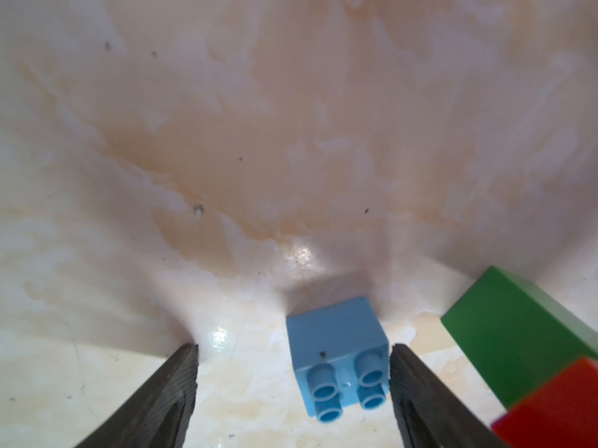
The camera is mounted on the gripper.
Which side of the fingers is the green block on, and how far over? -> right: 7.8 centimeters
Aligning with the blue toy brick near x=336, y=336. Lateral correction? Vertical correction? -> right: 1.6 centimeters / up: 1.8 centimeters
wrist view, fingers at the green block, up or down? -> up
